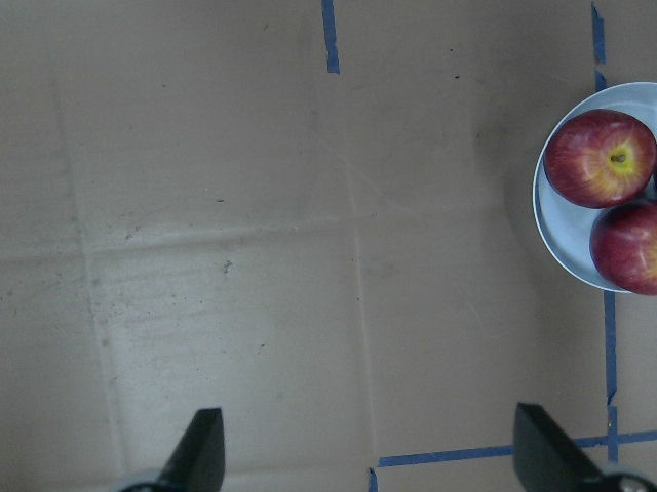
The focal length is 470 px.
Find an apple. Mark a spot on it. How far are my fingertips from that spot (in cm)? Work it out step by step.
Where the fingertips would meet: at (366, 420), depth ≈ 16.0 cm
Apple: at (601, 156), depth ≈ 35.9 cm
Ahead = object depth − fingertip depth = 35.9 − 16.0 = 19.9 cm
Right of the fingertips ≈ 19.1 cm
Down from the fingertips ≈ -12.6 cm
Straight-line distance = √(ahead² + right² + down²) = √(19.9² + 19.1² + (-12.6)²) = 30.3 cm
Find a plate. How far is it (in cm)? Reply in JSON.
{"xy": [565, 222], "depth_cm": 42.5}
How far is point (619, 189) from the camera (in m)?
0.36
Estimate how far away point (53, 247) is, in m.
0.43
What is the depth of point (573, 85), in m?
0.42
